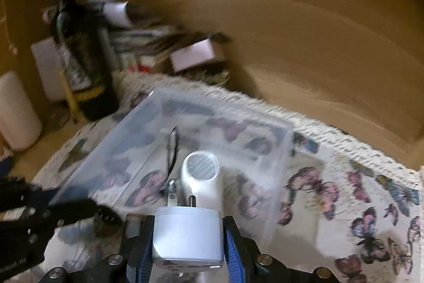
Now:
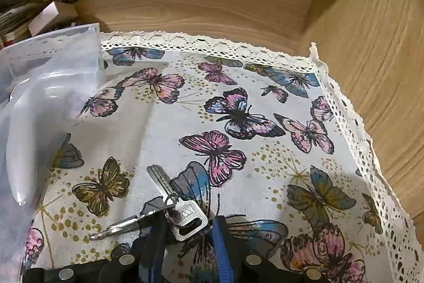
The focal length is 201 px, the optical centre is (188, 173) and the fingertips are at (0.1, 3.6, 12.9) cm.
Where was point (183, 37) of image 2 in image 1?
[336, 133]
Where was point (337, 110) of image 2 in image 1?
out of view
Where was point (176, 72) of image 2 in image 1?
[332, 179]
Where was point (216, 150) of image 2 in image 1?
[353, 273]
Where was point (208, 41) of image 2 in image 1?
[354, 143]
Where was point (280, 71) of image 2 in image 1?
[397, 186]
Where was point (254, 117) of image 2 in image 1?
[377, 242]
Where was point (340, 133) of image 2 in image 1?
[419, 255]
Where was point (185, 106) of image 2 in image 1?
[339, 225]
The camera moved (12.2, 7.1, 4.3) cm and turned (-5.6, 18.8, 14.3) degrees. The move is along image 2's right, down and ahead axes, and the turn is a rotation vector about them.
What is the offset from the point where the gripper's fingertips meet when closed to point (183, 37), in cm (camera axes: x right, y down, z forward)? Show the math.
Match in image 1: (336, 133)
Lens distortion: too large to triangulate
Depth by eye: about 25.0 cm
Right of the camera: about -0.7 cm
Down from the camera: about -20.3 cm
From the fingertips = (right, down, depth) - fingertips = (-0.7, -20.3, 25.0) - (0.1, 3.6, 12.9) = (-0.8, -23.9, 12.1) cm
Would closing now pinch that exact spot? no
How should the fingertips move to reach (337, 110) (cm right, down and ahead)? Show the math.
Match in image 1: out of view, so can't triangulate
Depth by eye: about 19.4 cm
Right of the camera: about 19.1 cm
Down from the camera: about -8.0 cm
From the fingertips = (right, down, depth) - fingertips = (19.1, -8.0, 19.4) - (0.1, 3.6, 12.9) = (19.0, -11.6, 6.5) cm
Would closing now pinch that exact spot? no
